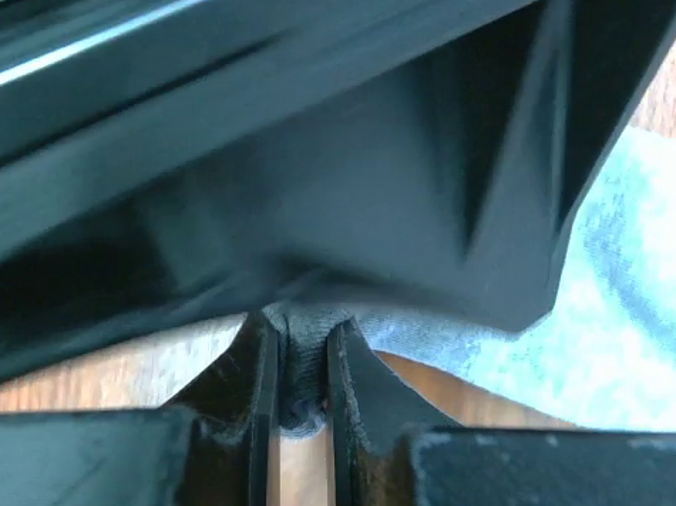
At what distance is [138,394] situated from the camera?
0.18 m

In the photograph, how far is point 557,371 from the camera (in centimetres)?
16.5

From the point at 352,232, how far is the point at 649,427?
13.2 centimetres

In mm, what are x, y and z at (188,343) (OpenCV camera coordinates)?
(-48, 29, 178)

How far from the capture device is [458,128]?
0.260 ft

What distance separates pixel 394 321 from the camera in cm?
16.7

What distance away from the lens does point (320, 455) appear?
174 mm

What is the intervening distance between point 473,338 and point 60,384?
13.5 centimetres

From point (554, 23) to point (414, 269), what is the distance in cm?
4.0

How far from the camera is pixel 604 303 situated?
16.3 centimetres

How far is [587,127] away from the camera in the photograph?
0.295 ft

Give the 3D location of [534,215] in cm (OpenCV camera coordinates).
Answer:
(3.5, -0.7, 10.1)

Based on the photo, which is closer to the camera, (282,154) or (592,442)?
(592,442)

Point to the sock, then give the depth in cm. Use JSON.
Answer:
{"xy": [656, 283], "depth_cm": 16.2}

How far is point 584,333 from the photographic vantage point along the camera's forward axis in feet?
0.54

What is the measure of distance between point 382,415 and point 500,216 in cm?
3.9

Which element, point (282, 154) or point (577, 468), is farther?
point (282, 154)

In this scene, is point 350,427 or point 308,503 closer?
point 350,427
